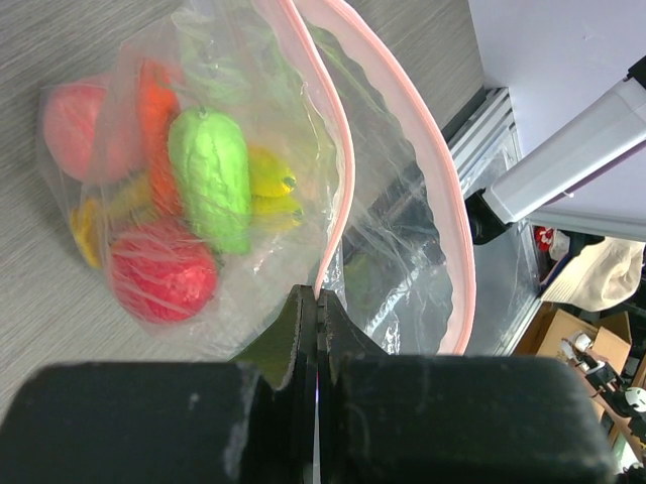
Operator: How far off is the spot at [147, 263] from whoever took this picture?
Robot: 26.9cm
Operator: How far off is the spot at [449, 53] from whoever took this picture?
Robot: 59.2cm
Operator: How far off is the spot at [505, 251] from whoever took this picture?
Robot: 83.7cm
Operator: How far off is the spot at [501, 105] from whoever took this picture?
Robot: 71.0cm
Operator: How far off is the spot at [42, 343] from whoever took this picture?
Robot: 33.1cm
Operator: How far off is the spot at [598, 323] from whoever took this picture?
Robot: 125.4cm
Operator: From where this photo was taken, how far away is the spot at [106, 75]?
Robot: 31.5cm
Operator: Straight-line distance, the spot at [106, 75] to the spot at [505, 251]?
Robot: 78.0cm
